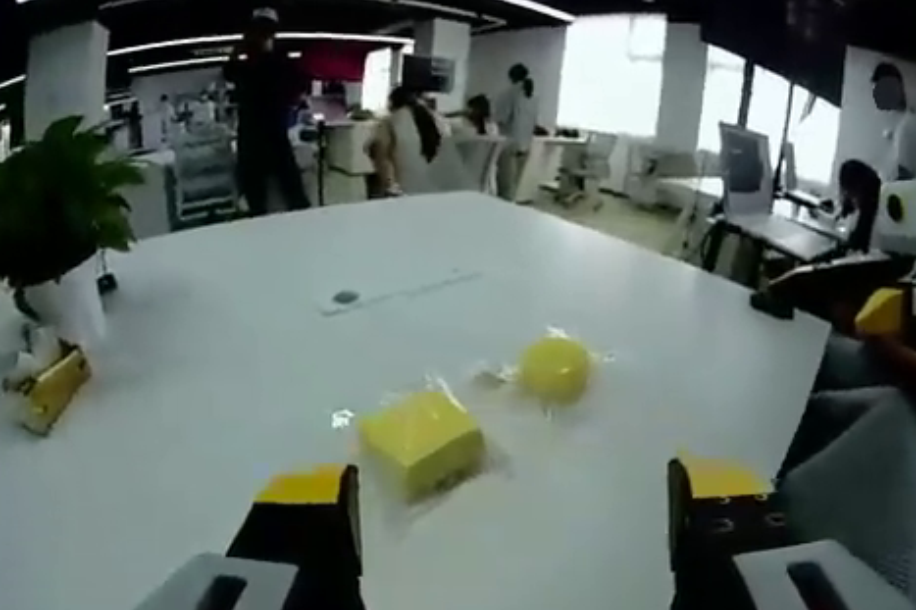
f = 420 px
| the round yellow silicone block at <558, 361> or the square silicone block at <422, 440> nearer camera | square silicone block |
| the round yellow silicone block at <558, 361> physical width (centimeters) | 8 |
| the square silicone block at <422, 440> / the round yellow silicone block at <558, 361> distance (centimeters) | 19 |
